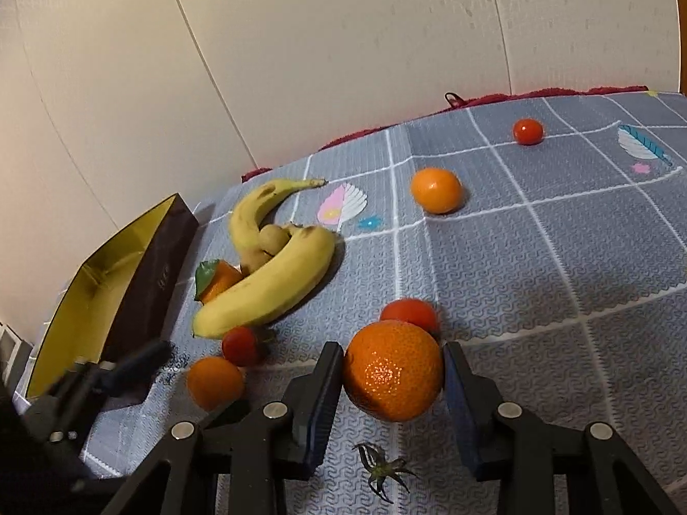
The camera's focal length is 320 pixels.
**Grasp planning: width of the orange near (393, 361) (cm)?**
3.6 centimeters

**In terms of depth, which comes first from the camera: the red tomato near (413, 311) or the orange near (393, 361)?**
The orange

